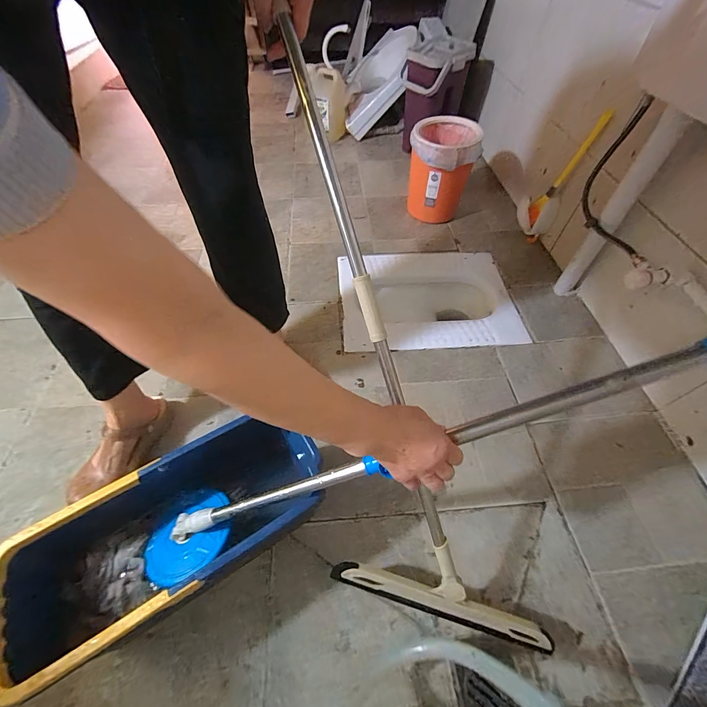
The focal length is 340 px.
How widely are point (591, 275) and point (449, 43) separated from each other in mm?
1043

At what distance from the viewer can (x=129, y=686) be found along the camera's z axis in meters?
0.547

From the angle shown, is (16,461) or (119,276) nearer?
(119,276)

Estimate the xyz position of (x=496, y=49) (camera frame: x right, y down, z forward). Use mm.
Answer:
(563, -1204, 1298)

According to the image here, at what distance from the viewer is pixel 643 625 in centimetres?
59.6

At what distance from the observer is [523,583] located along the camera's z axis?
0.635 metres

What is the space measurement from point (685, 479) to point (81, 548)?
3.868 feet

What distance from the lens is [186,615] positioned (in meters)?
0.605

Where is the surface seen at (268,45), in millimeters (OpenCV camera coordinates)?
(-108, -393, 416)

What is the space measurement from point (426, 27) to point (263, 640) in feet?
7.157

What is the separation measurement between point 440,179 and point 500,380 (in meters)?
0.695

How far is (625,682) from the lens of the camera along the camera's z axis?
55.5 centimetres

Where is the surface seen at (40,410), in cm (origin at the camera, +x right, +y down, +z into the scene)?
(-75.4, 13.4, 80.7)

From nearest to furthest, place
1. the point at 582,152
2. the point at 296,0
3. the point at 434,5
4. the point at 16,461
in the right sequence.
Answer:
the point at 296,0
the point at 16,461
the point at 582,152
the point at 434,5

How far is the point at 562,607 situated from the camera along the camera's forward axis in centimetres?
61.2

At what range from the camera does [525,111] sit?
1184 mm

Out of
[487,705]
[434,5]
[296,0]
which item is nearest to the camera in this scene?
[296,0]

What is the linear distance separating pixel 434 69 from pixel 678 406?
1361mm

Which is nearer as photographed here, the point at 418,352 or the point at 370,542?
the point at 370,542

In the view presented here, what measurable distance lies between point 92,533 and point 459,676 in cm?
65.7

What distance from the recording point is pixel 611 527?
2.233 feet

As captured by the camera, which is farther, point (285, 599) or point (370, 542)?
point (370, 542)

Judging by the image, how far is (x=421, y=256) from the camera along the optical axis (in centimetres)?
119.6
